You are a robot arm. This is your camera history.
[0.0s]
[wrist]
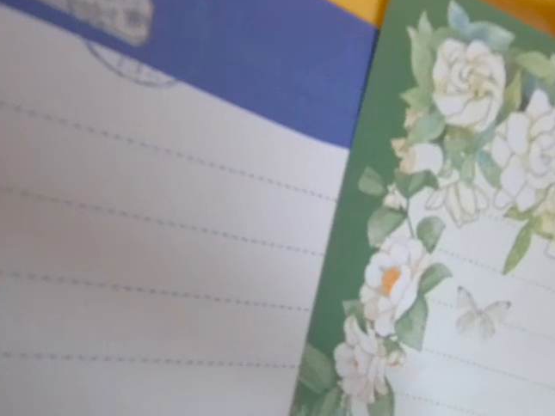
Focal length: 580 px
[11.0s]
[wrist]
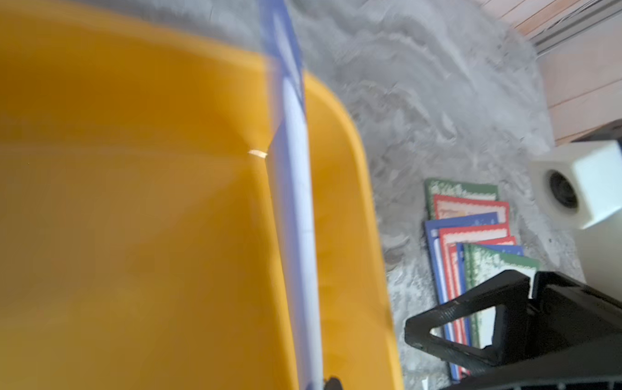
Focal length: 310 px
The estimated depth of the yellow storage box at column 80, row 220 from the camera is 161 millimetres.
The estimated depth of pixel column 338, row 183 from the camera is 200 millimetres.
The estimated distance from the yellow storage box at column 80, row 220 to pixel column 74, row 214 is 4 millimetres.
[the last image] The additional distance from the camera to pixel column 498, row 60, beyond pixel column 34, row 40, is 397 millimetres.
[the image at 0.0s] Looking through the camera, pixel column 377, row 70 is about 101 millimetres away.
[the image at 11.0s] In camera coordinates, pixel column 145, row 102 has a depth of 164 millimetres.
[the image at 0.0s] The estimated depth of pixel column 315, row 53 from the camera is 96 millimetres.
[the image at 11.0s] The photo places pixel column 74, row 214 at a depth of 160 millimetres.
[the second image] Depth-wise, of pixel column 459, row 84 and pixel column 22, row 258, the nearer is pixel column 22, row 258.
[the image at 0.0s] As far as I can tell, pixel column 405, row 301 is 99 millimetres from the camera.
